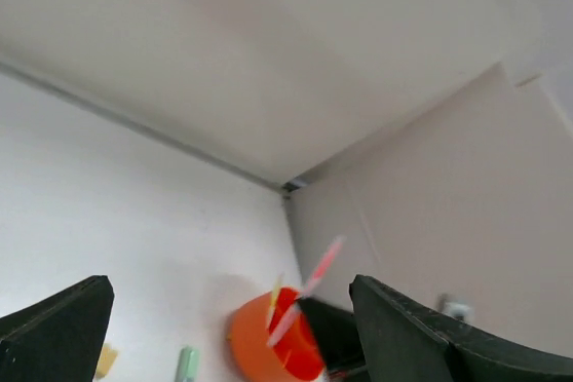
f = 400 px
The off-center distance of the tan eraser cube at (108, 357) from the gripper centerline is 15.7 centimetres left.
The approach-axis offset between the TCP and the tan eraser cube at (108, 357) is 10.7 centimetres.
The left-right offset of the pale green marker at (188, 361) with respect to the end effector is 7.4 centimetres left.
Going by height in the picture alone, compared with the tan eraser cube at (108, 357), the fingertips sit higher.
